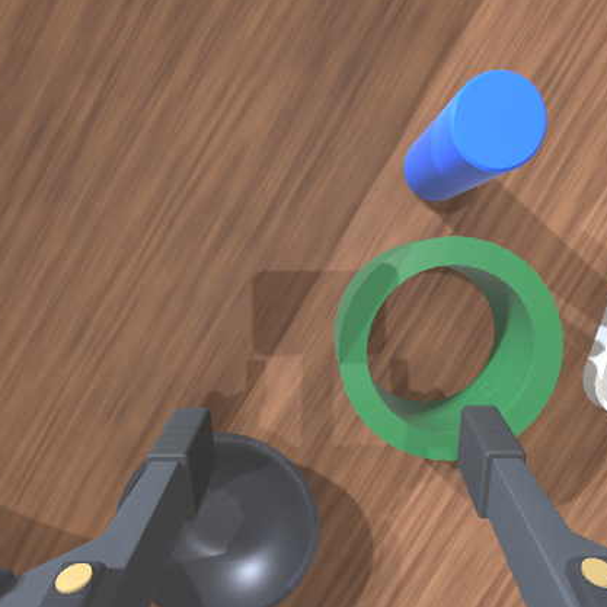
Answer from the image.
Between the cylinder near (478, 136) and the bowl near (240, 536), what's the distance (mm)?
Around 231 mm, point to point.
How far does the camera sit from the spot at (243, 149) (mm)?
Around 241 mm.
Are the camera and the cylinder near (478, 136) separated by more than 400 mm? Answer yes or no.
No.
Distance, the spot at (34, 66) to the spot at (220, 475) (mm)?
Close to 228 mm.
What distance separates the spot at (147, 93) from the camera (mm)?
It's 240 mm away.
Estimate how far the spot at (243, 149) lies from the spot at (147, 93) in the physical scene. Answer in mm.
Estimated: 54 mm.
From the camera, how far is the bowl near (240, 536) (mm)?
257 mm from the camera.
